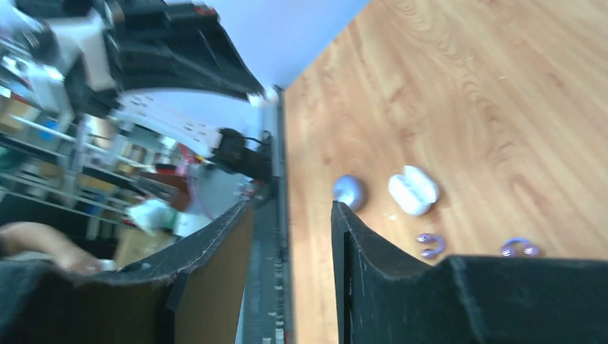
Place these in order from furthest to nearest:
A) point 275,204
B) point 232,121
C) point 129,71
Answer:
point 232,121
point 275,204
point 129,71

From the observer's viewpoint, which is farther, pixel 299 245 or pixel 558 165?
pixel 299 245

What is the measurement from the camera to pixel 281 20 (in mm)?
807

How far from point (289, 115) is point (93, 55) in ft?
1.817

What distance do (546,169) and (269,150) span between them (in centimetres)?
57.6

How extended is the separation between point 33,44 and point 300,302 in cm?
44.9

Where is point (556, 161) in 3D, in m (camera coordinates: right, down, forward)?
(0.245, -0.010, 0.304)

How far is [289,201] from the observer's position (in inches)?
25.06

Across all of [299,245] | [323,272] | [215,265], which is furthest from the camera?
[299,245]

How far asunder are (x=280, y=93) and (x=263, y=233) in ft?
1.456

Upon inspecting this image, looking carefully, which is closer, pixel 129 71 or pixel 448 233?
pixel 129 71

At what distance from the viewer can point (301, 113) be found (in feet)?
2.453

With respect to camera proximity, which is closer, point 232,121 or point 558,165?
point 558,165

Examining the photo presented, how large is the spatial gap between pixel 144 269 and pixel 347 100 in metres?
0.588

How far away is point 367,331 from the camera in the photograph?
0.064 metres

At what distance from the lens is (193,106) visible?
99.4 centimetres

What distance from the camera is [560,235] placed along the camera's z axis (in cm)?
28.0

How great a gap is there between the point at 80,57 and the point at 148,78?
52mm

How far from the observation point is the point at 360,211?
476mm

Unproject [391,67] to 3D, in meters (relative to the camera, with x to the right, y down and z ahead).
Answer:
(0.154, -0.185, 0.555)

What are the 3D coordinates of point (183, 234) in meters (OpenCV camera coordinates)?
(-0.405, 0.209, 1.050)

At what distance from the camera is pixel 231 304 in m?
0.106

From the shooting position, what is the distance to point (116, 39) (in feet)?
0.827
